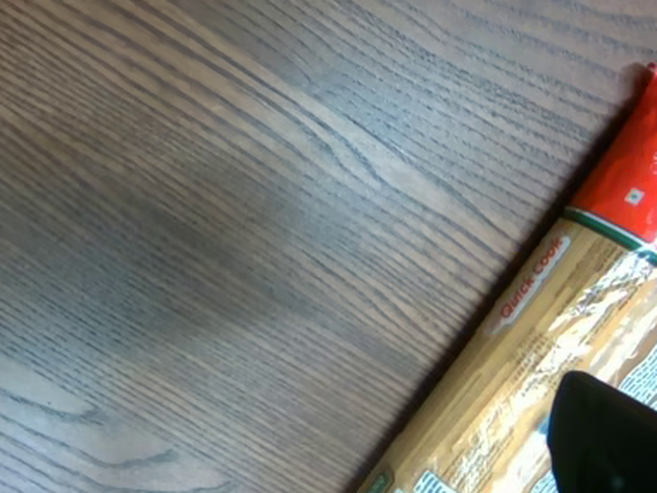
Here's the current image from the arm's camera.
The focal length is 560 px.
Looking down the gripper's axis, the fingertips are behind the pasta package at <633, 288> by 4.4 in.
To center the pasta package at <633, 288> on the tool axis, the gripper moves 6.0 in to the right and 2.1 in down.
